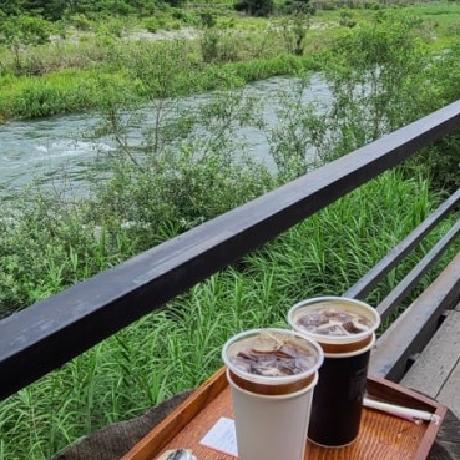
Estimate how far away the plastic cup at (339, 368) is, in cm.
78.5
